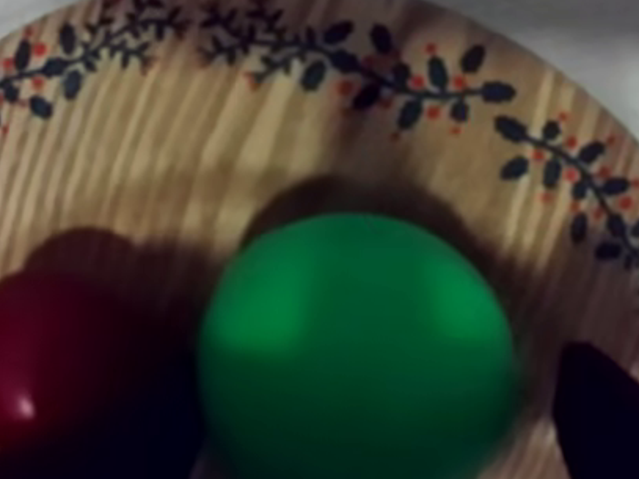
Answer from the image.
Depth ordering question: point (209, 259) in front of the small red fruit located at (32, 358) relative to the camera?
nope

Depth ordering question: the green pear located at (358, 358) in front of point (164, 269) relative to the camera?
yep

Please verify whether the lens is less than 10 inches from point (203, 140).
yep

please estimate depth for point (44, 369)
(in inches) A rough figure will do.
about 4 inches

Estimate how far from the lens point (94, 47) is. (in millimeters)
about 133 millimeters

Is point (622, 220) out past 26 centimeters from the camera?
nope

